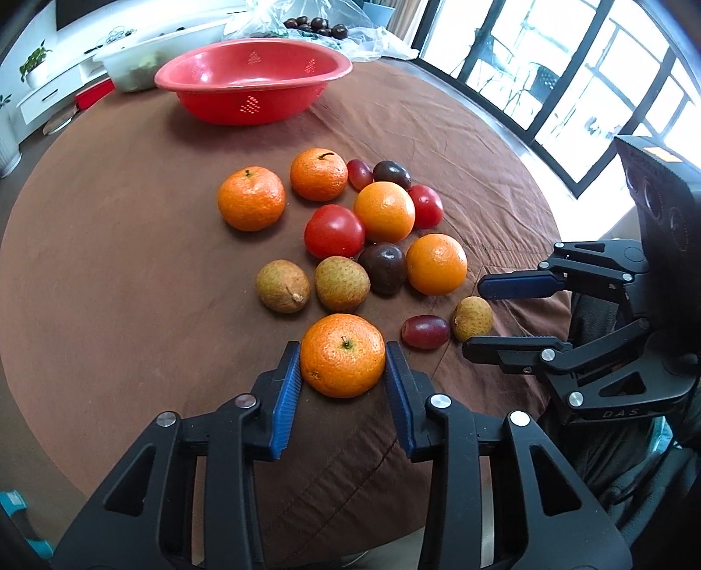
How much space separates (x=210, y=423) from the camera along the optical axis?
67 millimetres

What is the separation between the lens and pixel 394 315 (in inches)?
6.01

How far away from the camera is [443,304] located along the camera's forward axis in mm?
162

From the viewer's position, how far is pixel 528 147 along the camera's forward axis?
5.244 ft

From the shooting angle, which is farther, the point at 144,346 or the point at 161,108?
the point at 161,108

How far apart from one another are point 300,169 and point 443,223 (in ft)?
0.37

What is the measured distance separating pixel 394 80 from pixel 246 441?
1.589 feet

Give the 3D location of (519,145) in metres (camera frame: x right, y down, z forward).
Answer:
(1.345, -1.034, 1.553)

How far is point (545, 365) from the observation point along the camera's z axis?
9.5cm

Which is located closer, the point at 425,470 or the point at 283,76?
the point at 425,470

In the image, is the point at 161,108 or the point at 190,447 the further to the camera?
the point at 161,108

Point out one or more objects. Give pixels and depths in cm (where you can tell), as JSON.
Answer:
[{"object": "stemmed mandarin", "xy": [343, 354], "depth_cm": 10.4}, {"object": "white tub", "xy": [131, 61]}, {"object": "red colander bowl", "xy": [254, 83]}]

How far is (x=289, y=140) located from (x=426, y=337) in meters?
0.19

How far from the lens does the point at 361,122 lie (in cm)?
24.9

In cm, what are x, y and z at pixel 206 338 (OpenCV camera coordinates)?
(-7.0, 2.9, 12.5)

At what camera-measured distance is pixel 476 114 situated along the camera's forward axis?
36.0cm

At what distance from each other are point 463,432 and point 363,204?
0.13 metres

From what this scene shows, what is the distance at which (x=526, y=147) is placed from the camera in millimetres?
1597
